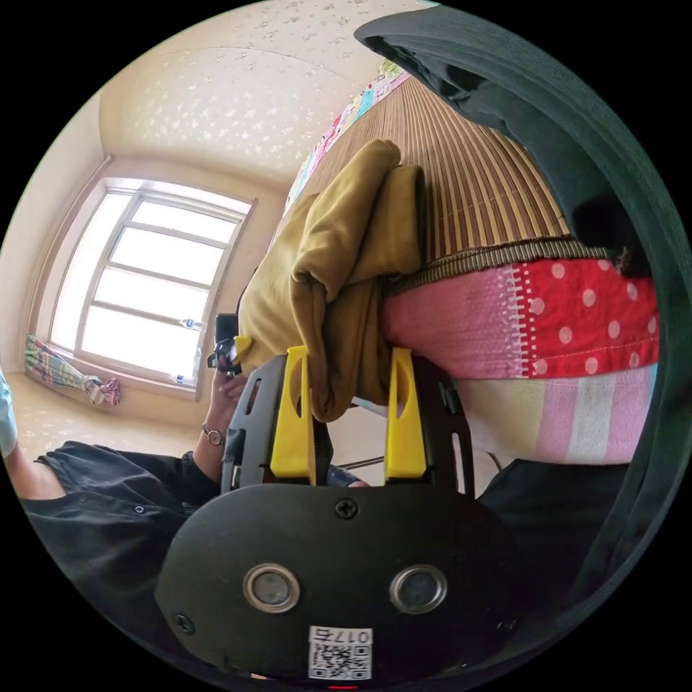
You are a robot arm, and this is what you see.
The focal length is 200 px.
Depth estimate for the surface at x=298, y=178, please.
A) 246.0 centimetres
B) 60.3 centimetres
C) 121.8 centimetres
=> C)
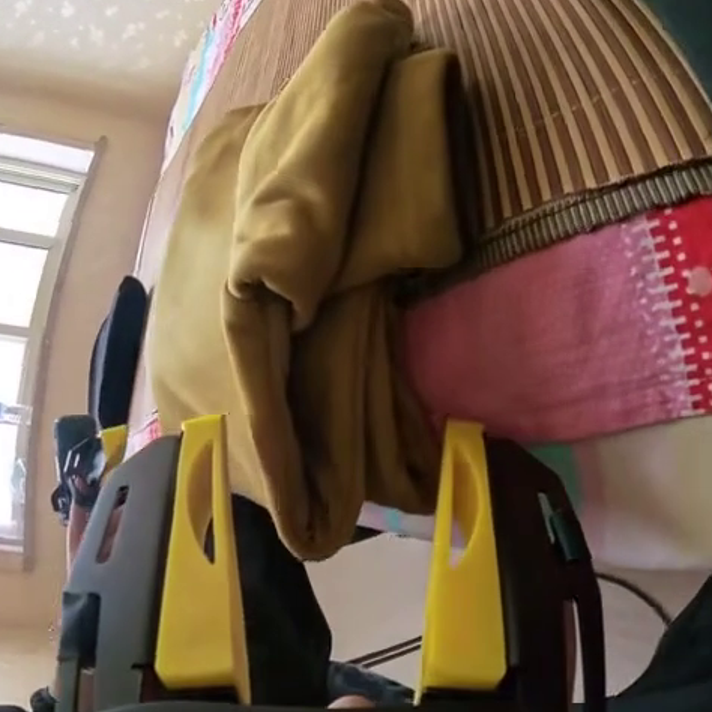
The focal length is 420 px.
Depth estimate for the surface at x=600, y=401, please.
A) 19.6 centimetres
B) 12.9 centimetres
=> B)
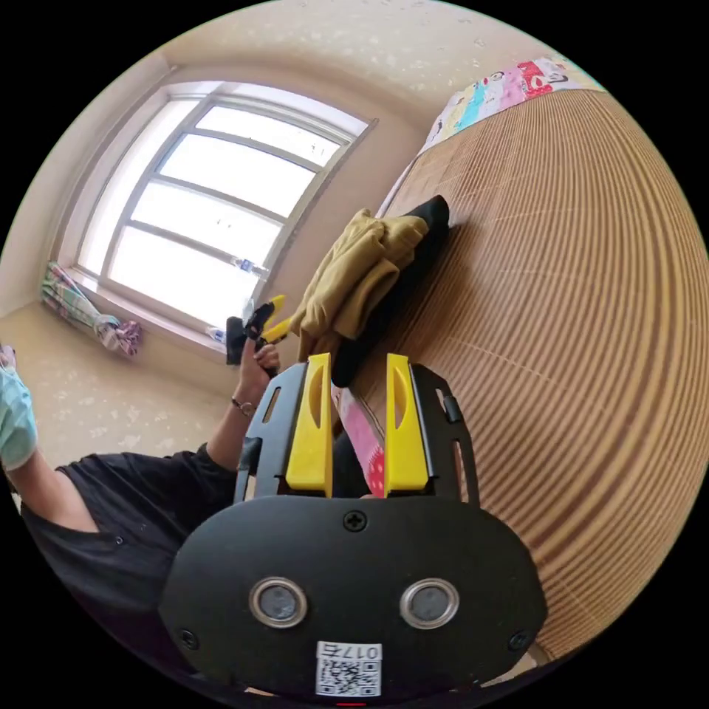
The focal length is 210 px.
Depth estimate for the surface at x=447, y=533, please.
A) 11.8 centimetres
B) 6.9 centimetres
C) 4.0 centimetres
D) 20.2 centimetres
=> C)
